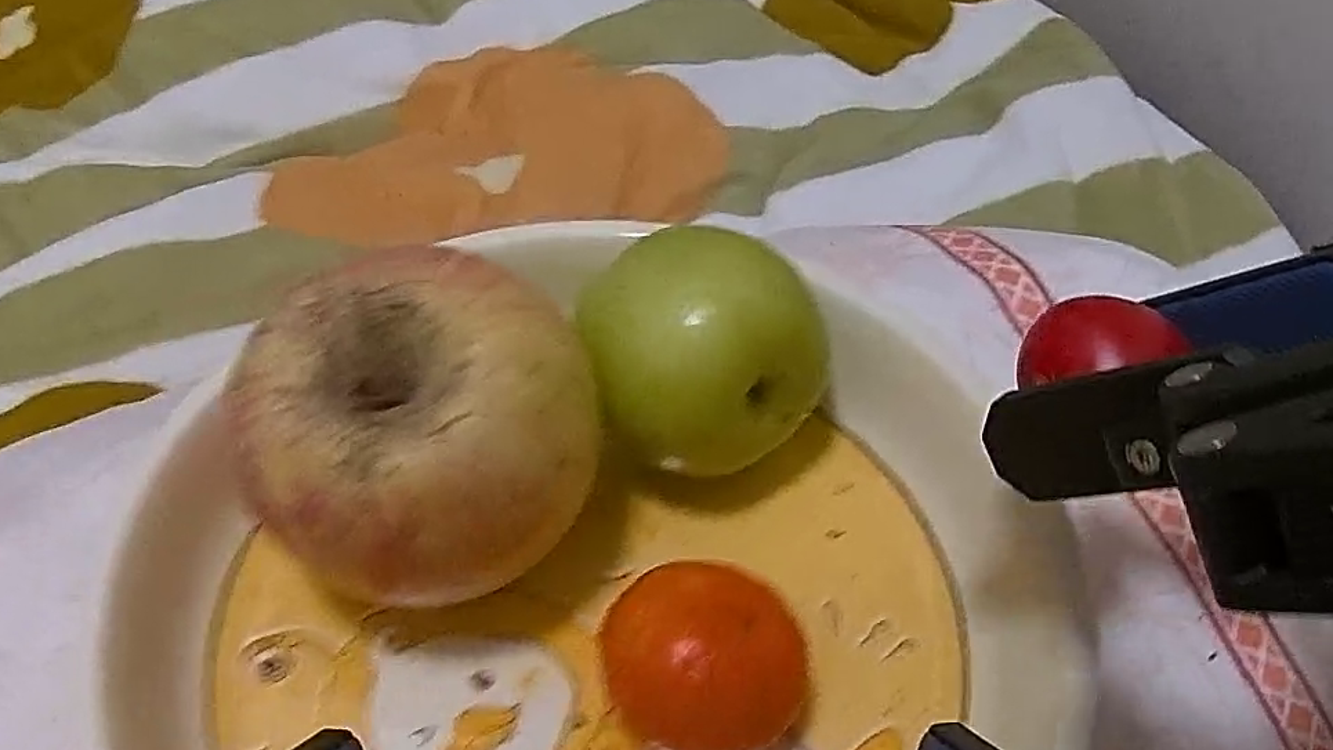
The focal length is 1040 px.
Would the large apple seen at 417,402 make it through a 10 centimeters-wide passage? Reply YES or NO.
YES
How far away does the red tomato seen at 1091,333 sit from the point where this was shot (centimeters)?
15.7
